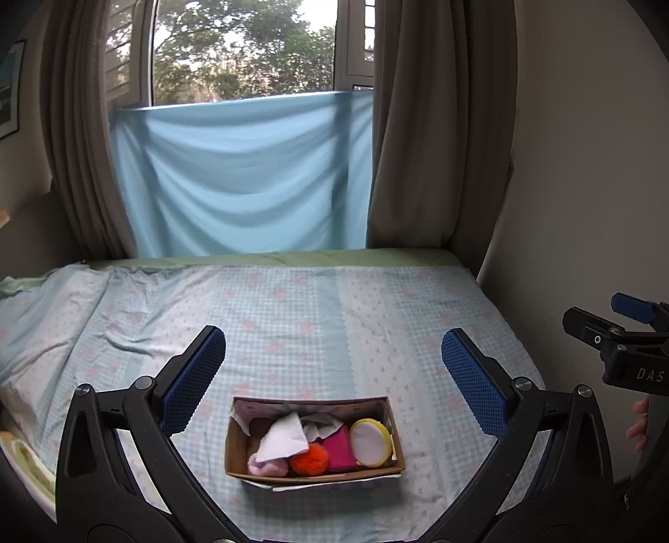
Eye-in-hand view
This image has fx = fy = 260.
- I want to know how far point (525, 366) is from the camera. In m, please.
- Roughly 0.566 meters.
- Which has the larger depth value, point (455, 373) or point (300, 383)?
- Point (300, 383).
- distance camera point (135, 311)
In m, please.
- Roughly 0.703 meters.
- For this image, determine the depth of point (175, 413). In m, please.
- Roughly 0.065 meters.
- What's the distance to point (530, 219) from the camera position? In m, please.
- Roughly 0.771 meters.
- i need the depth for point (220, 378)
In m, please.
- Roughly 0.568 meters.
- How much distance lies between point (175, 413) and point (220, 378), point to point? In m, please.
- Roughly 0.615 meters.
